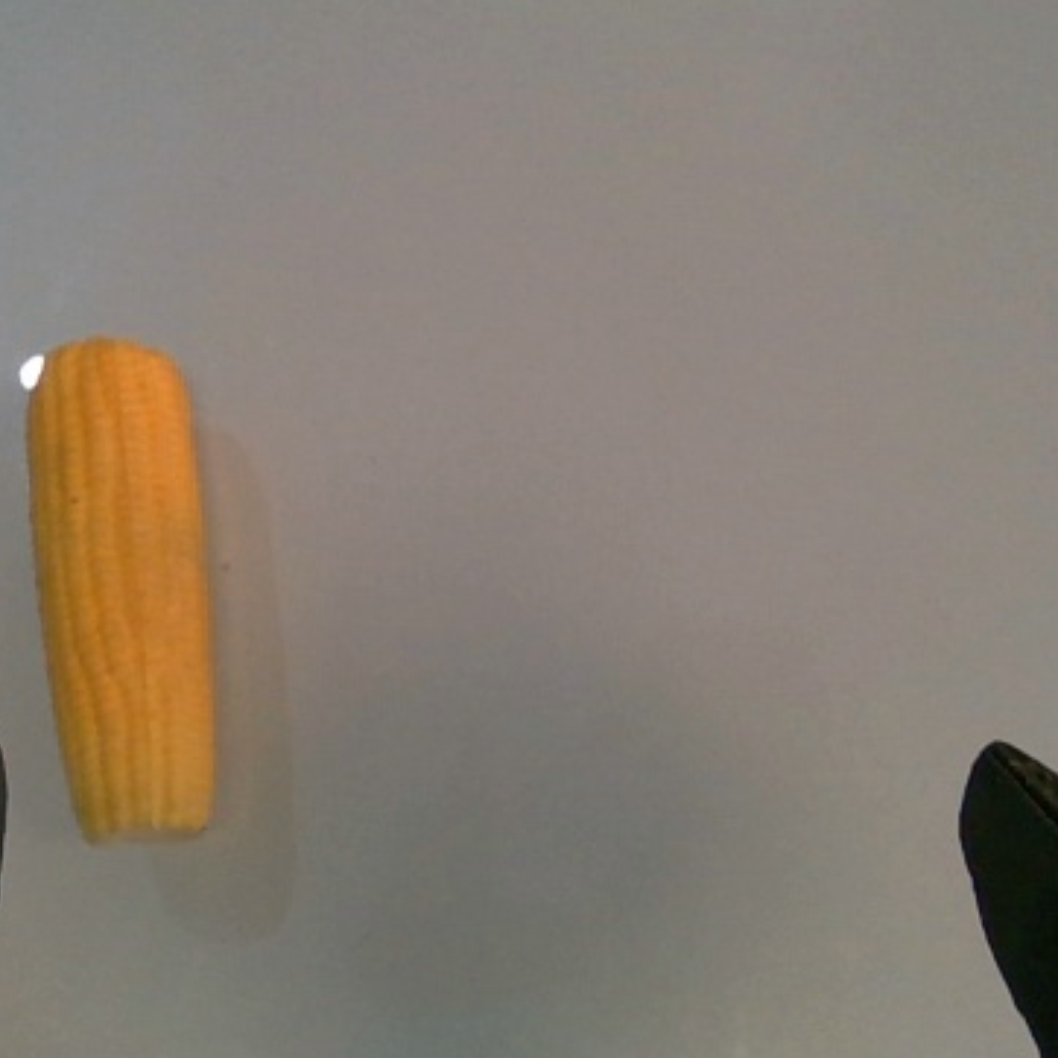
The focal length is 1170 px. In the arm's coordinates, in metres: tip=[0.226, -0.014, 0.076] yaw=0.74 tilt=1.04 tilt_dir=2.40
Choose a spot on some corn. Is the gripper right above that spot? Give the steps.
Corn: at (115, 510)
Spot straight below the gripper: (539, 1038)
Gap right in the picture ~ -0.112 m
Gap up in the picture ~ 0.132 m
Picture right, in the arm's axes = (cos(yaw), sin(yaw)) = (cos(0.74), sin(0.74)) = (0.738, 0.674)
Picture up, in the arm's axes = (-sin(yaw), cos(yaw)) = (-0.674, 0.738)
Move = gap right * picture right + gap up * picture up = -0.112 * (0.738, 0.674) + 0.132 * (-0.674, 0.738) = (-0.172, 0.022) m
Goal = tip + move = (0.226, -0.014) + (-0.172, 0.022) = (0.054, 0.008) m
Distance to move = sqrt((-0.172)**2 + 0.022**2) = 0.173 m
Lined up (within 0.02 m)? 0.173 >= 0.02, so no
